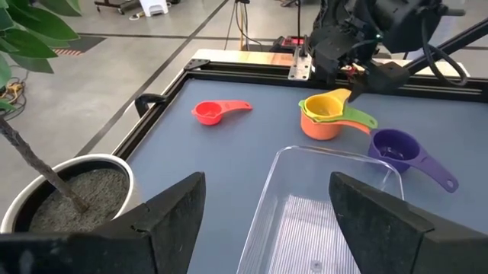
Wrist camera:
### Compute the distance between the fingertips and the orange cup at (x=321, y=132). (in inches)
About 15.0 inches

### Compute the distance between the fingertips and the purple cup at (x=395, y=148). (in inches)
About 15.8 inches

